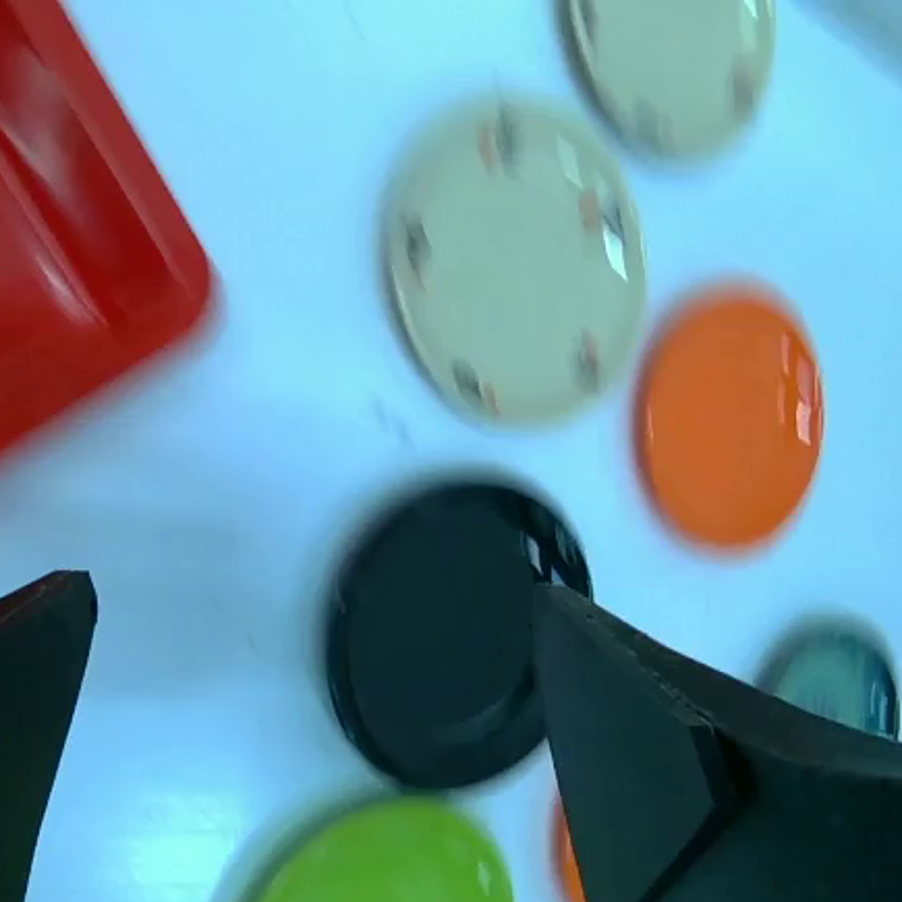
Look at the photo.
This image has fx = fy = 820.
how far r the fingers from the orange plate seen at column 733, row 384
approx. 39.4 centimetres
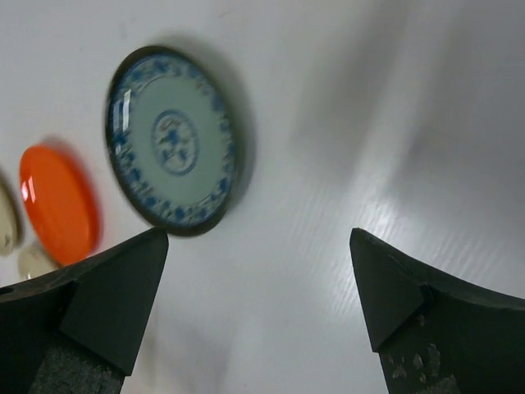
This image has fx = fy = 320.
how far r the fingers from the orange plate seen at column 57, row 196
approx. 35.2 centimetres
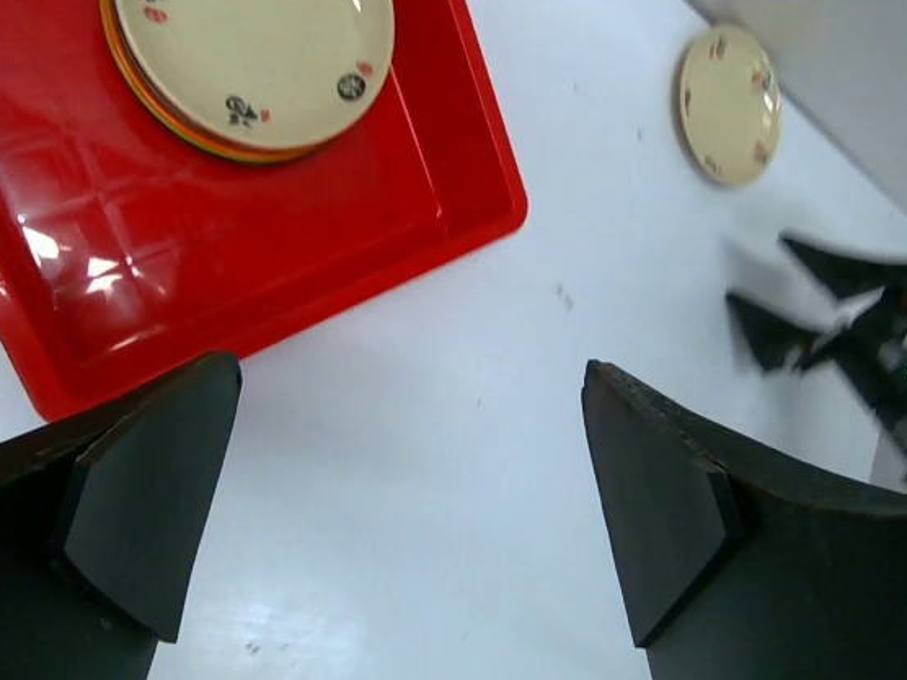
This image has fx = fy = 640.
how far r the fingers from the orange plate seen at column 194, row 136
approx. 25.2 centimetres
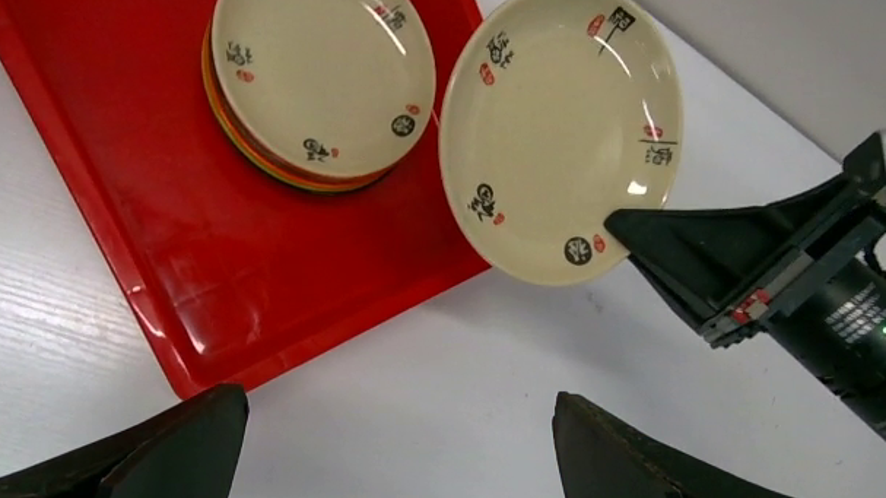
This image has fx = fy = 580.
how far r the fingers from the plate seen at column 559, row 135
approx. 22.3 centimetres
